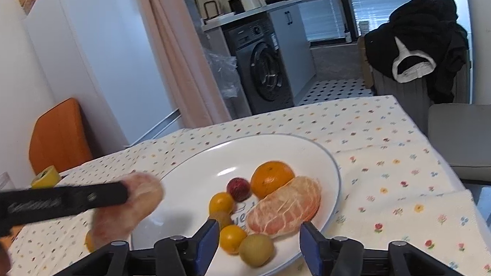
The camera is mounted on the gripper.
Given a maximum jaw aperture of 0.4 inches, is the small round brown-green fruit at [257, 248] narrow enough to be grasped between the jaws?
No.
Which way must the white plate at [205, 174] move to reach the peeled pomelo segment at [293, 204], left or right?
Right.
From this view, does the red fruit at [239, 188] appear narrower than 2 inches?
Yes.
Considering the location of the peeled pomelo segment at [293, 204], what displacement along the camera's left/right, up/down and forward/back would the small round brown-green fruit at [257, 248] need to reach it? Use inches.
Right by 1.2 inches, up by 1.2 inches and forward by 0.9 inches.
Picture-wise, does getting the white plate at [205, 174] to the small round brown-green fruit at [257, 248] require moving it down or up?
Down.
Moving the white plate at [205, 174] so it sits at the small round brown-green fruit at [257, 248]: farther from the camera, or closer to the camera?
Closer.
